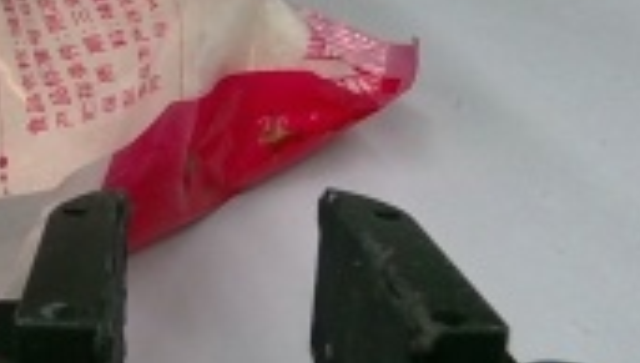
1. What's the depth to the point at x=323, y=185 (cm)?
Approx. 18.9 cm.
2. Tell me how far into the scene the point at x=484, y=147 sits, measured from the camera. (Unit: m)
Approx. 0.207 m.
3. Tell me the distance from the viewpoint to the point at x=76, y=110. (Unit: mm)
Approx. 124 mm.
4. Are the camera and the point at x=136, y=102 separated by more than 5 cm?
Yes.
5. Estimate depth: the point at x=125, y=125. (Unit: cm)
Approx. 12.9 cm.
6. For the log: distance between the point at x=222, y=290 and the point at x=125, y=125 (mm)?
Approx. 48 mm.
